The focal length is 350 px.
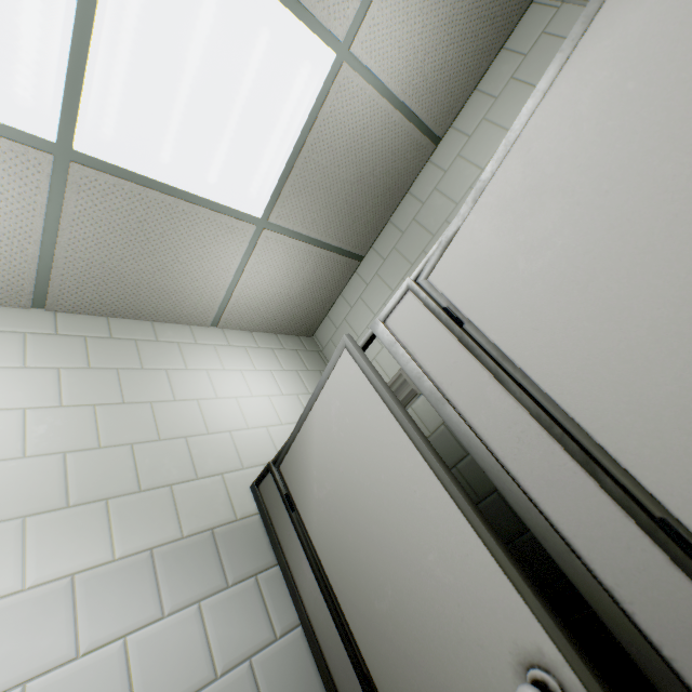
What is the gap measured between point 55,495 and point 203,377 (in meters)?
0.97

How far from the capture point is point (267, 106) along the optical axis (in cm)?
178

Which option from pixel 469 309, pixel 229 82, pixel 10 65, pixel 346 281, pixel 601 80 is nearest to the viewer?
pixel 601 80

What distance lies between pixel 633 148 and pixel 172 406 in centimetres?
212

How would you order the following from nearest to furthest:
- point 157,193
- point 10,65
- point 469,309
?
1. point 469,309
2. point 10,65
3. point 157,193

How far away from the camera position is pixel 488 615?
0.82 m

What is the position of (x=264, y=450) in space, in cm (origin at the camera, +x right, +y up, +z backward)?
(-48, -62, -205)

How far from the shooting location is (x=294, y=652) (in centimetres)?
139

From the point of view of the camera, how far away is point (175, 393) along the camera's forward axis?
2.01 metres

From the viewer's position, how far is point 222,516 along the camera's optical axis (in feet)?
5.36

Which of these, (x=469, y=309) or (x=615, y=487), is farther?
(x=469, y=309)

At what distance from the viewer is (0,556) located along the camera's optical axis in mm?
1150

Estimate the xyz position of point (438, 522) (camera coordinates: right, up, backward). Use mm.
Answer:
(245, -469, -918)

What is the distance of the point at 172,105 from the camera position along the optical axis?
1.59 meters

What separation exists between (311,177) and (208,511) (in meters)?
1.97

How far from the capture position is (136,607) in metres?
1.24

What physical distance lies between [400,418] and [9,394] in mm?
1730

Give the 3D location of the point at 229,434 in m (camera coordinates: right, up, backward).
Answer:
(-0.67, -0.51, -2.00)

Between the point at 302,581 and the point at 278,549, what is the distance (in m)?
0.18

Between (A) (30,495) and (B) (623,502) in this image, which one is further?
(A) (30,495)

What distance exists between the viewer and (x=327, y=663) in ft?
4.35

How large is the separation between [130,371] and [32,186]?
0.97 metres

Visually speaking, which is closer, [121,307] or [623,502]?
[623,502]
